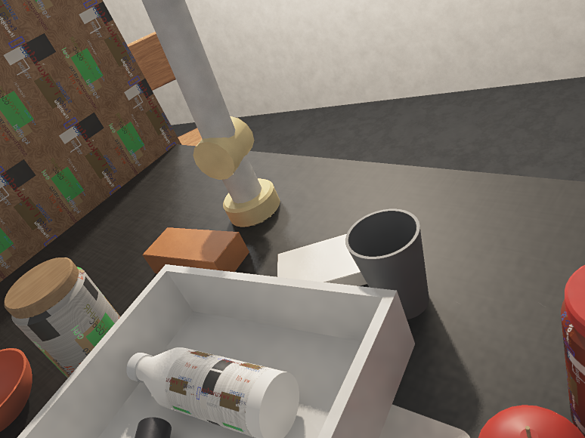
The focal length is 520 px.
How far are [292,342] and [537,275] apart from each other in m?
0.259

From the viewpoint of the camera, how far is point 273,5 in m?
2.681

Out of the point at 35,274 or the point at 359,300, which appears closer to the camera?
the point at 359,300

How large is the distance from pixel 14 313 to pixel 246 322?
246 mm

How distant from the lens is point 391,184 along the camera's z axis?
73.5cm

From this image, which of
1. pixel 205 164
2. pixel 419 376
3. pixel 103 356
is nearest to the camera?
pixel 419 376

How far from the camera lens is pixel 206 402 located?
47.3 cm

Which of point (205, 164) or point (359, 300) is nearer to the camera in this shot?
point (359, 300)

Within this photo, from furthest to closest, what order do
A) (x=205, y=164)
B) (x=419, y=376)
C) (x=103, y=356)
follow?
(x=205, y=164), (x=103, y=356), (x=419, y=376)

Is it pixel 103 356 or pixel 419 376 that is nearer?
pixel 419 376

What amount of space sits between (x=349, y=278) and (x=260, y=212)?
0.220 m

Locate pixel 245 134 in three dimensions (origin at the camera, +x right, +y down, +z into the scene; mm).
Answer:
(-67, -119, 739)

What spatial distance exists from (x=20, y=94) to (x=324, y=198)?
568 mm

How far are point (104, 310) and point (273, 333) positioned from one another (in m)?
0.193

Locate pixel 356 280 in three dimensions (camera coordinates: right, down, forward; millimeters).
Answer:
(72, 70, 593)

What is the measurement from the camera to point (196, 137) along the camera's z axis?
2.018 meters

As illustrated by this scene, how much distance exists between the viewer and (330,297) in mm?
504

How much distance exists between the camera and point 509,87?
240.3cm

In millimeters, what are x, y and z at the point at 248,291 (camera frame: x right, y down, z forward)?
(-48, 79, 569)

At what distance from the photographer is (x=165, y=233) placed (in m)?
0.773

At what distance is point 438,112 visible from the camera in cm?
244.7

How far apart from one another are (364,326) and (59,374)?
409 millimetres

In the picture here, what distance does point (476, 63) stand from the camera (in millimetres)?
2416
